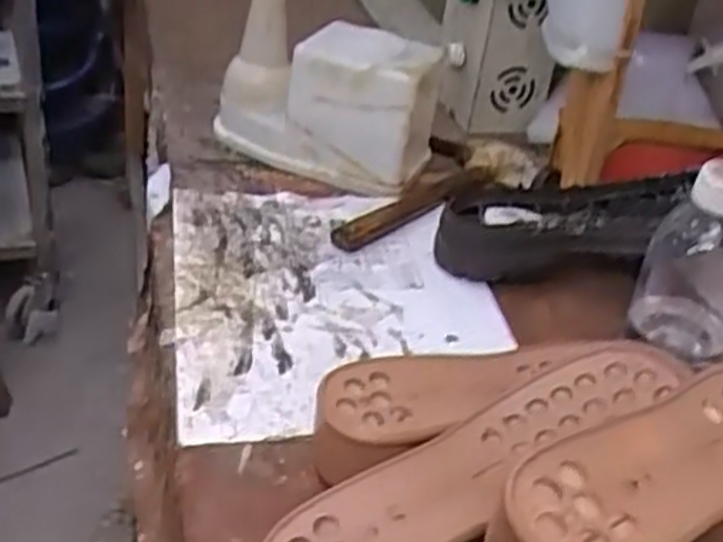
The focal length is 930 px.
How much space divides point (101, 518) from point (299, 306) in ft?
2.84

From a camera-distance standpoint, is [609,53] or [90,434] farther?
[90,434]

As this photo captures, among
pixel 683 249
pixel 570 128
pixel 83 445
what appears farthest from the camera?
pixel 83 445

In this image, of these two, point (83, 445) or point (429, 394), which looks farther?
point (83, 445)

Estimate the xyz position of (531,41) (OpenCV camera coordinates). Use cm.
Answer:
(18.0, -24.2, 98.4)

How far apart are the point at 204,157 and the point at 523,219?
321 millimetres

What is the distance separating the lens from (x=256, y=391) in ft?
1.93

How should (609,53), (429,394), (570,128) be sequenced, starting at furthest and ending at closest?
1. (570,128)
2. (609,53)
3. (429,394)

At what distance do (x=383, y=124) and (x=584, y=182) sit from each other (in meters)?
0.18

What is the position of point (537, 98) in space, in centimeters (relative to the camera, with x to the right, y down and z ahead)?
(19.4, -19.0, 102.8)

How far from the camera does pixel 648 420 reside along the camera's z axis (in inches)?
16.58

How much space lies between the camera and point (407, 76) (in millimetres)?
808

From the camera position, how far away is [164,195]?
81.4 centimetres

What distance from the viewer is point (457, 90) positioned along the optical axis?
101.6 cm

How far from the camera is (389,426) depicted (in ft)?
1.68

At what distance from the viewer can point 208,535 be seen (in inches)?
19.35

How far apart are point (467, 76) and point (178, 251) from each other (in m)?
0.43

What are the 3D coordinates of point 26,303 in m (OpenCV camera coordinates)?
(-0.625, 0.061, 1.730)

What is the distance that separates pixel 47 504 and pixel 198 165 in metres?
0.80

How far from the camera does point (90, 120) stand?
2.32 meters

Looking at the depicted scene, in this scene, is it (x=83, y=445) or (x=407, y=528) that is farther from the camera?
(x=83, y=445)

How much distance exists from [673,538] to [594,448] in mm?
48

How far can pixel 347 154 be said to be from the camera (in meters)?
0.85
